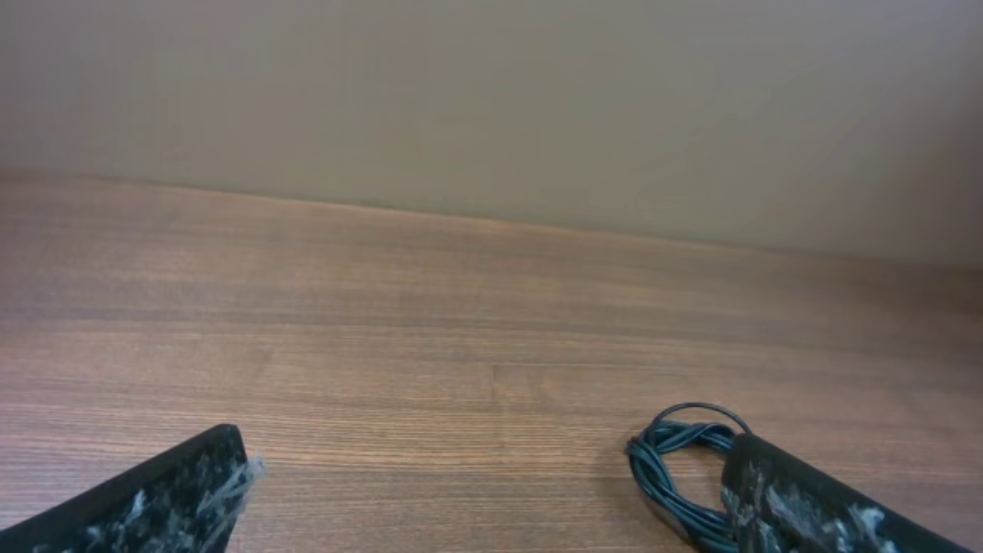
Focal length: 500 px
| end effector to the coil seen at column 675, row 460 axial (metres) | 0.176 |
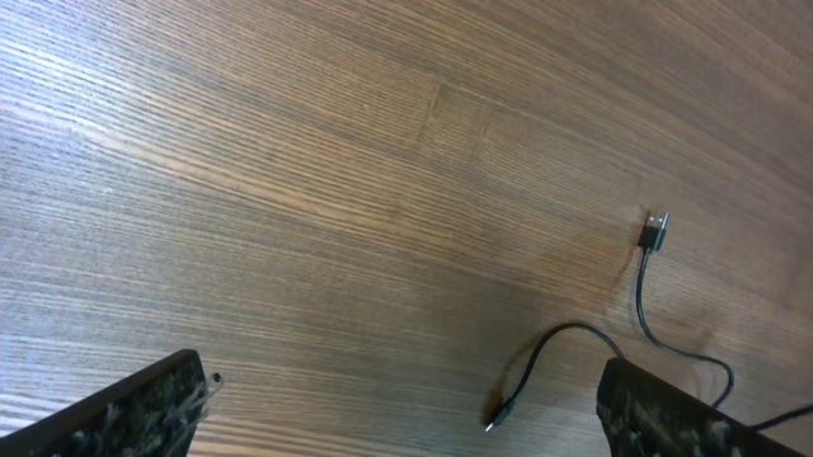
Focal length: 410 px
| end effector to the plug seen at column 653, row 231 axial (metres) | 0.204 |
